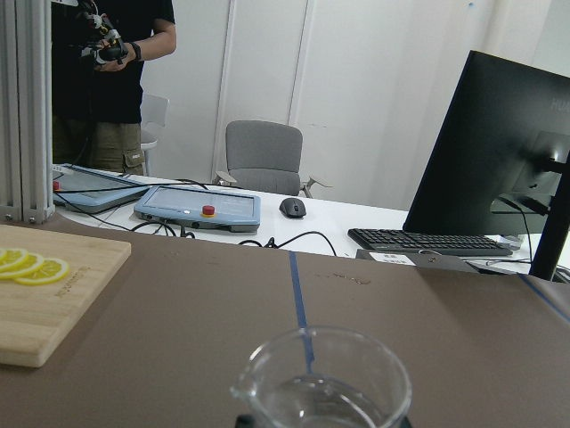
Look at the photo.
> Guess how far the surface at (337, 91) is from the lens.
2465 millimeters
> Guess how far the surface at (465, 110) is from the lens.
665 millimeters
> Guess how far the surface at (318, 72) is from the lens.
2418 millimeters
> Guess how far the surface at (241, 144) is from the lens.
2103 millimeters
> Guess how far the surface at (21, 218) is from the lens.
593 millimeters
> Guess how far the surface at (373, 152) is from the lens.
2614 millimeters
